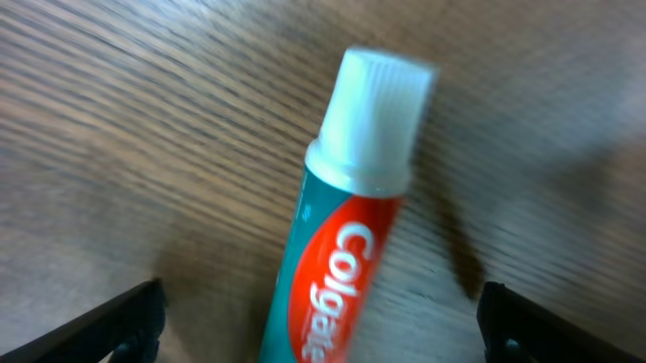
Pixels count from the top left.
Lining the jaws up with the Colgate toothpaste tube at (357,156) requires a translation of 7 millimetres to the right and 51 millimetres up.
